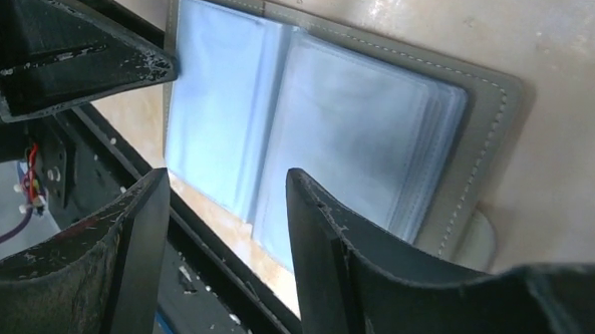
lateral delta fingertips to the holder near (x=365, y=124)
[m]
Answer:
Right: 0.047 m
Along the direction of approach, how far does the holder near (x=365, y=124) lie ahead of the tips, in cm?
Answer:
~1.2 cm
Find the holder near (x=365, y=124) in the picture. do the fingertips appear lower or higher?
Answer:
Lower
